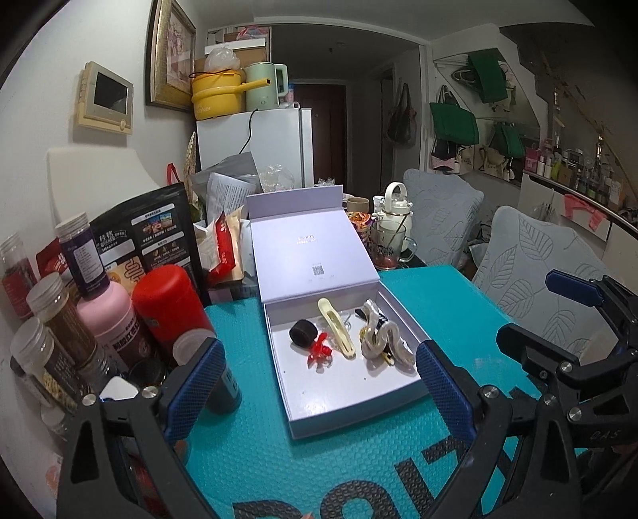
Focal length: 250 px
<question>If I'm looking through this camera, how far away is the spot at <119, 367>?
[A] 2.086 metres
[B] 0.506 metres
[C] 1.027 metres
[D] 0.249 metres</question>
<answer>D</answer>
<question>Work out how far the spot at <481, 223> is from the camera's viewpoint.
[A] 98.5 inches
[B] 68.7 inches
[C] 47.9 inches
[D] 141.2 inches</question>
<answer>B</answer>
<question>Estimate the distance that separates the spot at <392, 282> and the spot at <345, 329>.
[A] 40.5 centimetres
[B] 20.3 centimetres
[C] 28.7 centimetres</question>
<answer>B</answer>
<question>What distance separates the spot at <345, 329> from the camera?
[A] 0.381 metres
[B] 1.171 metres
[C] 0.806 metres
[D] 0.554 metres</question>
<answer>A</answer>
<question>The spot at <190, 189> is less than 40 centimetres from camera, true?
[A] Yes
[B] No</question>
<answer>B</answer>
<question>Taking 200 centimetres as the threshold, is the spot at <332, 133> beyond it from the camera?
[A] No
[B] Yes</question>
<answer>B</answer>
